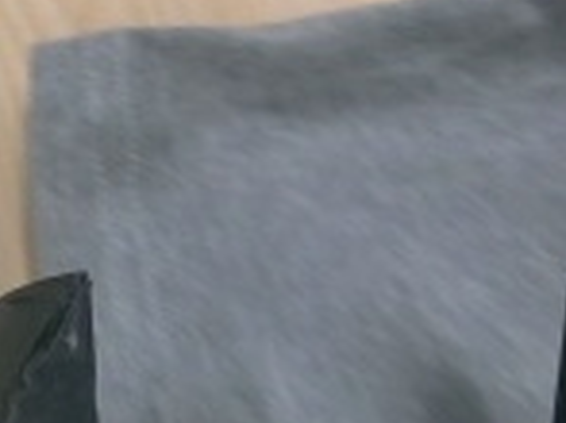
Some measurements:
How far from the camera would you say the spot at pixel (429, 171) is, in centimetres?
The camera is 16.8 centimetres from the spot at pixel (429, 171).

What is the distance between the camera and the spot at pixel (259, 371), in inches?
It's 5.4 inches away.

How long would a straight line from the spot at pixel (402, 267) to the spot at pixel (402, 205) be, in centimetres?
Approximately 1.4 centimetres.

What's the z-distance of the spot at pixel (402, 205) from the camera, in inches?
The spot at pixel (402, 205) sits about 6.4 inches away.

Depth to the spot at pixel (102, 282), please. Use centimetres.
Roughly 14.9 centimetres from the viewpoint.

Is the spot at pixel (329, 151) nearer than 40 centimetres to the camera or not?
Yes.

